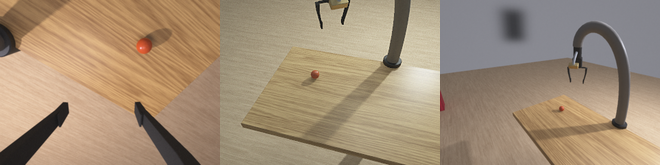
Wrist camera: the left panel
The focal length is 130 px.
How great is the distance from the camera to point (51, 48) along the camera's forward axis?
1.207 ft

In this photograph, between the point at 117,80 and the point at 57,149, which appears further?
the point at 57,149

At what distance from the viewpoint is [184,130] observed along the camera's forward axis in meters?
1.436

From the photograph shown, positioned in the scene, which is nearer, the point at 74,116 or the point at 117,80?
the point at 117,80

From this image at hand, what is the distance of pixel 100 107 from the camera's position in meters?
1.343

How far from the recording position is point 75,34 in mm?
349

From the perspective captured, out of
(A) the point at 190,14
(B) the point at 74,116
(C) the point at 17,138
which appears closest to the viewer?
(A) the point at 190,14

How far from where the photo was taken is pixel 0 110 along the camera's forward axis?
141.7 cm

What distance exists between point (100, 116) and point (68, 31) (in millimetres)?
1159

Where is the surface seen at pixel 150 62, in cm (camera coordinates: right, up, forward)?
(11.5, 5.7, 37.4)

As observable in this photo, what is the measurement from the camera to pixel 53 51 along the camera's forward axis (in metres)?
0.371

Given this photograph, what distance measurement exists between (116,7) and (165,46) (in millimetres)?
162

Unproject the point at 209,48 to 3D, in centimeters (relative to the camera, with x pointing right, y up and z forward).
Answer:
(26.6, 9.1, 35.0)

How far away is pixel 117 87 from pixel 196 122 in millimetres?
1377

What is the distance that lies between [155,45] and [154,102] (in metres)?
0.185

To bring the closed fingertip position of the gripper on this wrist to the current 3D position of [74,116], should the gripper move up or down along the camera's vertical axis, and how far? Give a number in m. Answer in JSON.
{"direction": "down", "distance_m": 0.331}

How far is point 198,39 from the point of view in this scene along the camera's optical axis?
1.117 feet

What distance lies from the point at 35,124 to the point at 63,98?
531mm

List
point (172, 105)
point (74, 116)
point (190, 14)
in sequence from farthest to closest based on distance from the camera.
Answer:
point (74, 116) → point (172, 105) → point (190, 14)

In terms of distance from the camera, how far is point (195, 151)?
1584mm

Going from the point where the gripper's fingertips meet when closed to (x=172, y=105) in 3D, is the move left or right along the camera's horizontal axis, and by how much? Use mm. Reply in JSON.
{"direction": "right", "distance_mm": 626}

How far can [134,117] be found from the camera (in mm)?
1383

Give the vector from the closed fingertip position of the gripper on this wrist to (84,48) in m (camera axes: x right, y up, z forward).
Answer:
(-0.061, 0.124, 0.203)

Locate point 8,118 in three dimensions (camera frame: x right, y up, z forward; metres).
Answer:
(-1.143, -0.407, 1.468)

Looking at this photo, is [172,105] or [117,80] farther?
[172,105]

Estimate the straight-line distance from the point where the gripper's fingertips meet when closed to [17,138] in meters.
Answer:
1.945

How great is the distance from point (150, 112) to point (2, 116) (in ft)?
5.556
